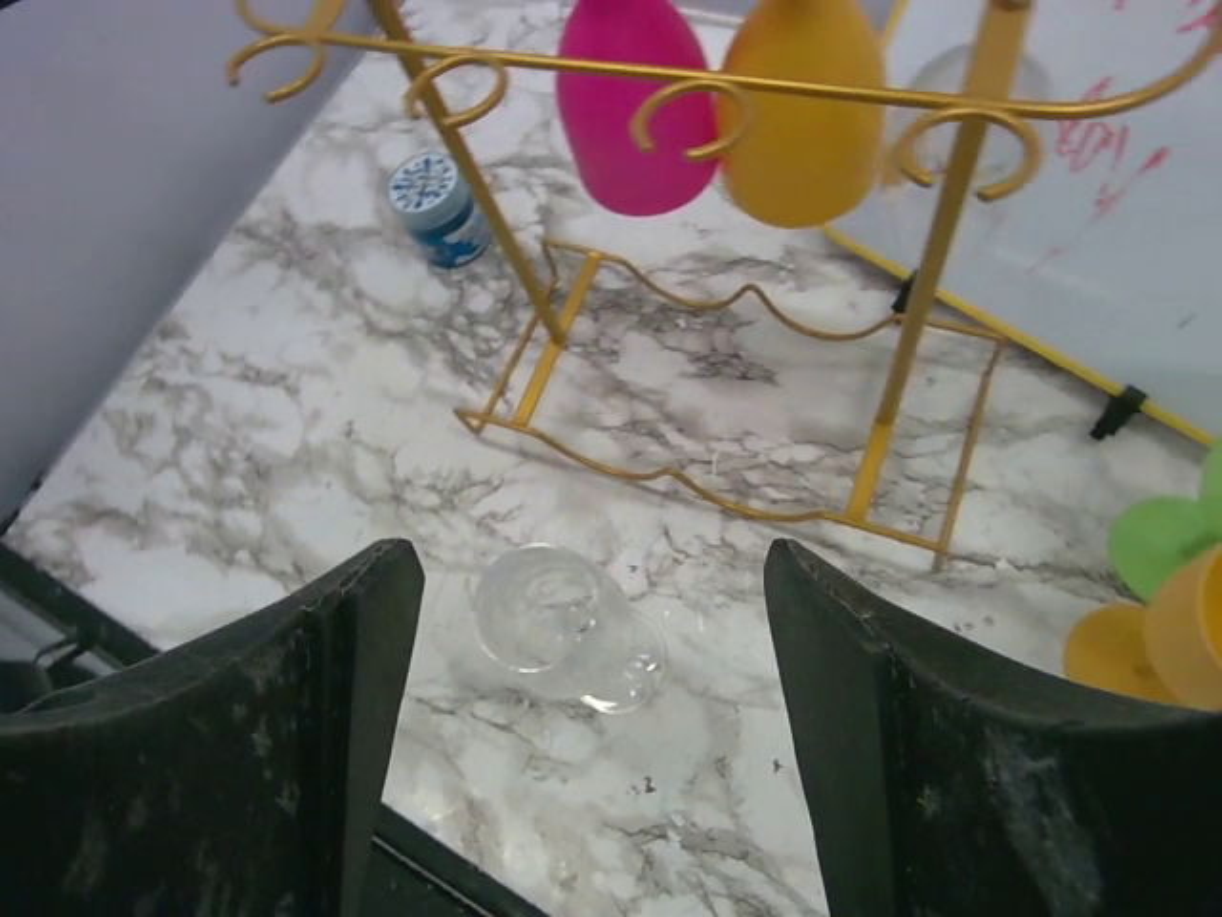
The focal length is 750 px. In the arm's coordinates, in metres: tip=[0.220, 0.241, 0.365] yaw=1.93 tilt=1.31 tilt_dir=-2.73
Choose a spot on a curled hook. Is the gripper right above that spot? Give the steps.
Curled hook: at (673, 90)
Going straight down, the gripper lands at: (729, 730)
Gap right in the picture ≈ 0.021 m (as if seen from straight overhead; perspective puts the point's pixel left of the landing spot)
Gap up in the picture ≈ 0.156 m
Picture right, in the arm's axes = (cos(yaw), sin(yaw)) = (cos(1.93), sin(1.93)) = (-0.352, 0.936)
Picture up, in the arm's axes = (-sin(yaw), cos(yaw)) = (-0.936, -0.352)
Move = gap right * picture right + gap up * picture up = 0.021 * (-0.352, 0.936) + 0.156 * (-0.936, -0.352) = (-0.153, -0.035) m
Goal = tip + move = (0.220, 0.241) + (-0.153, -0.035) = (0.067, 0.206) m
Distance to move = sqrt((-0.153)^2 + (-0.035)^2) = 0.157 m
Lined up (within 0.02 m)? 0.157 >= 0.02, so no
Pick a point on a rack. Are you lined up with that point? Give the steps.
Rack: at (986, 104)
Going straight down, the gripper lands at: (729, 730)
Gap right in the picture ≈ 0.103 m
Gap up in the picture ≈ 0.121 m
Picture right, in the arm's axes = (cos(yaw), sin(yaw)) = (cos(1.93), sin(1.93)) = (-0.352, 0.936)
Picture up, in the arm's axes = (-sin(yaw), cos(yaw)) = (-0.936, -0.352)
Move = gap right * picture right + gap up * picture up = 0.103 * (-0.352, 0.936) + 0.121 * (-0.936, -0.352) = (-0.150, 0.054) m
Goal = tip + move = (0.220, 0.241) + (-0.150, 0.054) = (0.070, 0.295) m
Distance to move = sqrt((-0.150)^2 + 0.054^2) = 0.159 m
Lined up (within 0.02 m)? 0.159 >= 0.02, so no
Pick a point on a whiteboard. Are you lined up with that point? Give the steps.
Whiteboard: at (1093, 266)
Going straight down, the gripper lands at: (729, 730)
Gap right in the picture ≈ 0.247 m
Gap up in the picture ≈ 0.252 m
Picture right, in the arm's axes = (cos(yaw), sin(yaw)) = (cos(1.93), sin(1.93)) = (-0.352, 0.936)
Picture up, in the arm's axes = (-sin(yaw), cos(yaw)) = (-0.936, -0.352)
Move = gap right * picture right + gap up * picture up = 0.247 * (-0.352, 0.936) + 0.252 * (-0.936, -0.352) = (-0.323, 0.142) m
Goal = tip + move = (0.220, 0.241) + (-0.323, 0.142) = (-0.103, 0.383) m
Distance to move = sqrt((-0.323)^2 + 0.142^2) = 0.353 m
Lined up (within 0.02 m)? 0.353 >= 0.02, so no
